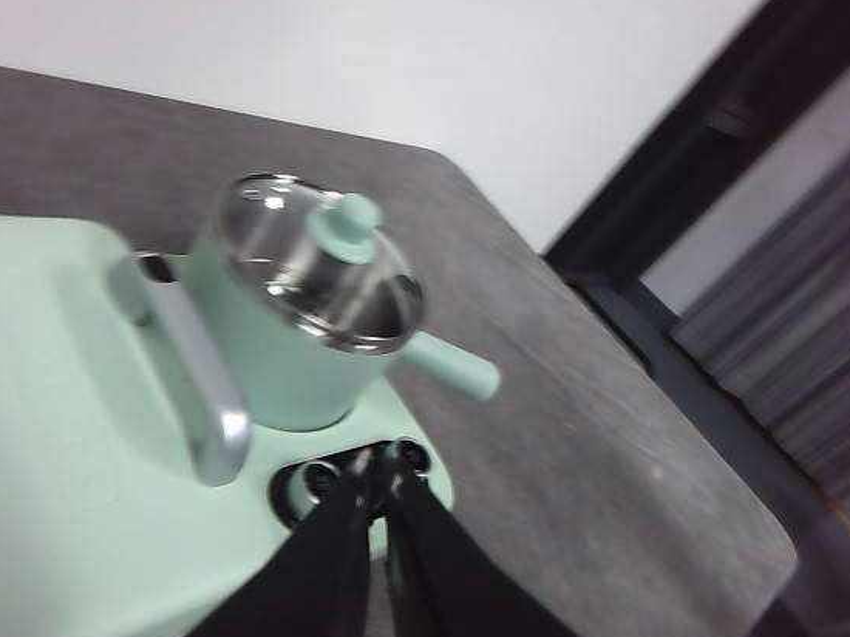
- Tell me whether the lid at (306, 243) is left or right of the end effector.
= left
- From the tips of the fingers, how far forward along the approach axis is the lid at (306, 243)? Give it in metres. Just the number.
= 0.33
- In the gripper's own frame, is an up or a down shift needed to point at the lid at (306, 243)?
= down
